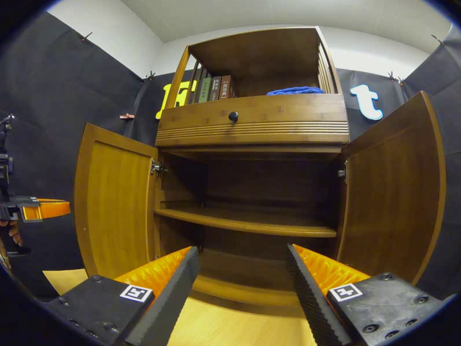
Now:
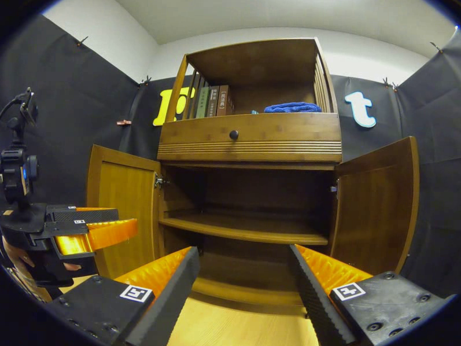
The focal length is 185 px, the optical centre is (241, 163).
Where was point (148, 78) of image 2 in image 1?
[152, 74]
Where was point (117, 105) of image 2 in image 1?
[120, 99]
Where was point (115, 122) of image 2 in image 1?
[118, 116]
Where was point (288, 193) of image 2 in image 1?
[293, 185]
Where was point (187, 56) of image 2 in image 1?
[189, 47]
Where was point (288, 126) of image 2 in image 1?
[290, 107]
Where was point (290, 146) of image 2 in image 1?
[293, 127]
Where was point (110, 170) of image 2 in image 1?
[102, 152]
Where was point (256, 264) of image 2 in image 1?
[259, 262]
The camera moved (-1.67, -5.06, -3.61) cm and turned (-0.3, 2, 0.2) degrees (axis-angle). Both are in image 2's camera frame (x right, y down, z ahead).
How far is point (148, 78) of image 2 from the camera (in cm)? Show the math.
Same point in image 1: (152, 74)
Lens distortion: too large to triangulate
Depth by eye ≈ 125.8 cm
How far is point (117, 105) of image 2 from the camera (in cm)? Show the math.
Same point in image 1: (120, 99)
Lens distortion: too large to triangulate
Depth by eye ≈ 103.4 cm
